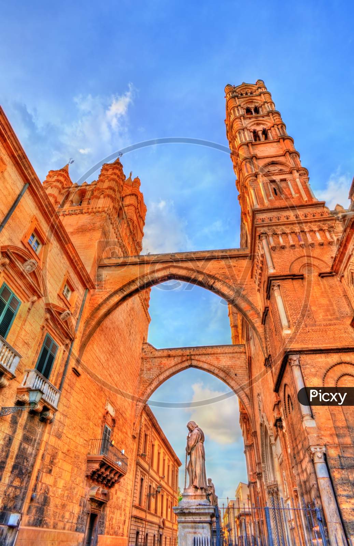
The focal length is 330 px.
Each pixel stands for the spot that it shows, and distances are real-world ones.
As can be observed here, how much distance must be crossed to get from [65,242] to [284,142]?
1350cm

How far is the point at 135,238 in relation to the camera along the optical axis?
25.9 m

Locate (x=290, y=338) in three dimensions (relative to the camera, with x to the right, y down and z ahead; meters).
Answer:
(3.24, 1.85, 9.39)

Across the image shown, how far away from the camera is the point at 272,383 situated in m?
11.5

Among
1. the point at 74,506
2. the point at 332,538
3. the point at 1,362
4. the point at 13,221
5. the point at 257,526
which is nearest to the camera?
the point at 332,538

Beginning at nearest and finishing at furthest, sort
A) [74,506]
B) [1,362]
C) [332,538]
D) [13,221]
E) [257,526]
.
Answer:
[332,538]
[1,362]
[13,221]
[74,506]
[257,526]

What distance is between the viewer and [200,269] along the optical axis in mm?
15664

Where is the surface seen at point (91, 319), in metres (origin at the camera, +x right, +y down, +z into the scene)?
(-3.77, 2.05, 14.61)

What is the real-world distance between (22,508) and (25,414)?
2310mm

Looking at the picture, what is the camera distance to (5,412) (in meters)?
8.09

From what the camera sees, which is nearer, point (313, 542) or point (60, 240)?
point (313, 542)

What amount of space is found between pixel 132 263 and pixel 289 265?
25.7 feet

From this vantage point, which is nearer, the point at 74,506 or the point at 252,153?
the point at 74,506

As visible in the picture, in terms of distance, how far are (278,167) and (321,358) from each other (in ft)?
38.2

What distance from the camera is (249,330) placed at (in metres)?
19.4

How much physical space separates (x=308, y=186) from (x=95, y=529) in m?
17.3

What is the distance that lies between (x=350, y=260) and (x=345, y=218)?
1.48m

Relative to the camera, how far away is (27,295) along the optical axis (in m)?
9.69

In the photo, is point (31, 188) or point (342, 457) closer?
point (342, 457)

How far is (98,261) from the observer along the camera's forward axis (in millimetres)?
16688

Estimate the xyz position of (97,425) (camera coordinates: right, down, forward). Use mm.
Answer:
(-3461, 6618, 14336)

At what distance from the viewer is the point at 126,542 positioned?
16734 mm

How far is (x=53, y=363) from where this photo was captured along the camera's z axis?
36.7ft
